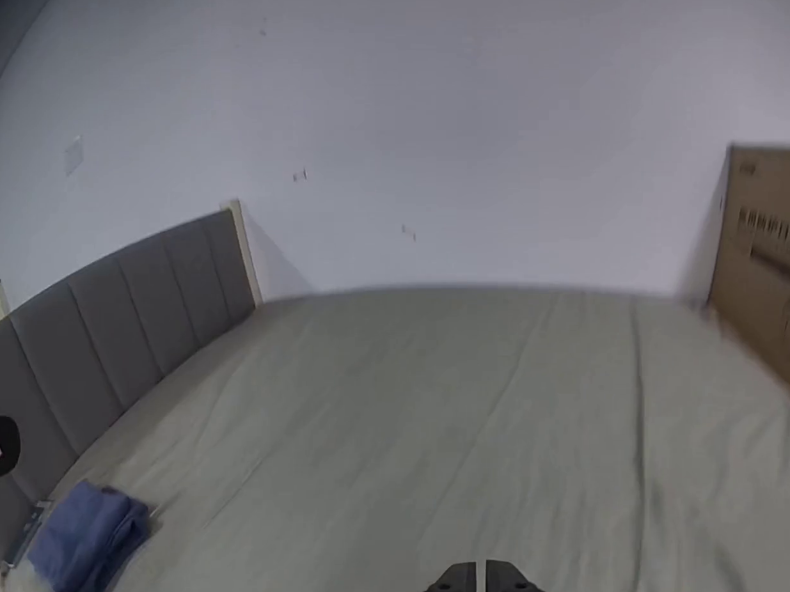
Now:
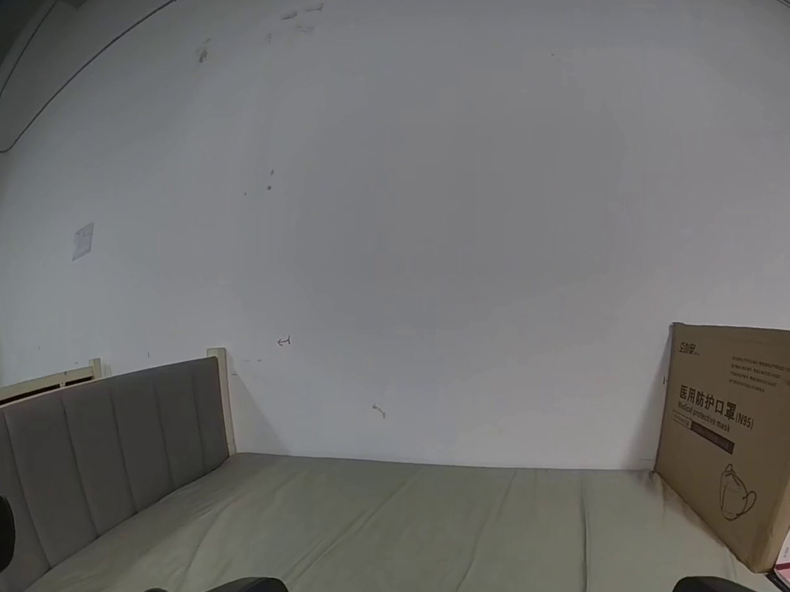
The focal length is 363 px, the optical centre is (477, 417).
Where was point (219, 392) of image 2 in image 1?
[237, 244]
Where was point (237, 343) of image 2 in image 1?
[249, 191]
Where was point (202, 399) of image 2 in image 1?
[219, 254]
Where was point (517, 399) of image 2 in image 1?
[559, 213]
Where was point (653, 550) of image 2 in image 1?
[712, 373]
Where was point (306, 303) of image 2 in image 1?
[319, 135]
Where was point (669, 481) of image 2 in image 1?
[725, 312]
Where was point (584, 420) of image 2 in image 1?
[634, 239]
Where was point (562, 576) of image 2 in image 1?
[615, 387]
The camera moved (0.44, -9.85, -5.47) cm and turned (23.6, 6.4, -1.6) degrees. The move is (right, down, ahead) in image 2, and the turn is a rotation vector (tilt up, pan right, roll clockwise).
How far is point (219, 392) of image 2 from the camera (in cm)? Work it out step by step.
Match in image 1: (237, 244)
Lens distortion: too large to triangulate
Estimated depth ~ 104.6 cm
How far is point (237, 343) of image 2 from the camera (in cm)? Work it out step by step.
Match in image 1: (249, 191)
Lens distortion: too large to triangulate
Estimated depth ~ 107.0 cm
